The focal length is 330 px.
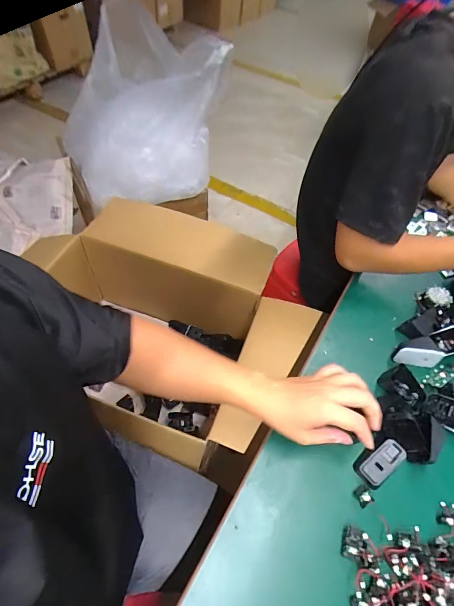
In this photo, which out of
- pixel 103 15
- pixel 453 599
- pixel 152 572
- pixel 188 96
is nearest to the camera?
pixel 453 599

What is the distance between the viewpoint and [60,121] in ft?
5.137

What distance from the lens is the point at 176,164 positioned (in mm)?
852

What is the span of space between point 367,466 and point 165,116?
0.771 metres

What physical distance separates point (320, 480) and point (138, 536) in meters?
0.271

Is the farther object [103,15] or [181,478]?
[103,15]

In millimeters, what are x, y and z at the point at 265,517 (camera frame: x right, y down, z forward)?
(51, 283, 431)

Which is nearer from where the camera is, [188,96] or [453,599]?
[453,599]

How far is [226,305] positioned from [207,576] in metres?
0.529

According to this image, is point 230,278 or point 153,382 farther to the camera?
point 230,278

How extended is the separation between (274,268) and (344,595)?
76.2cm

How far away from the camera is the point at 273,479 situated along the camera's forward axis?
45.6cm

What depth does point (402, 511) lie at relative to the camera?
44.1 cm

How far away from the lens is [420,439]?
1.565 feet

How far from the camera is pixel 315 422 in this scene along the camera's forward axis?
414mm

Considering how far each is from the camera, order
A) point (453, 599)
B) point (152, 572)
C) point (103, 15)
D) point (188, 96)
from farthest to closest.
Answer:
point (103, 15)
point (188, 96)
point (152, 572)
point (453, 599)

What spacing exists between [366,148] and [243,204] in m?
1.211

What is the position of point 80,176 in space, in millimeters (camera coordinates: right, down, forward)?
(-410, -354, 911)

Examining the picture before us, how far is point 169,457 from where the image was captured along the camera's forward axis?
2.022 ft

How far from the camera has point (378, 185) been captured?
50.2 centimetres

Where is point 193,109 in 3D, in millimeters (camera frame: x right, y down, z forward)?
(-78, -454, 768)

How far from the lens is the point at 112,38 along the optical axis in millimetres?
841

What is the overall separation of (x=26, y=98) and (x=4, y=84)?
0.208 meters
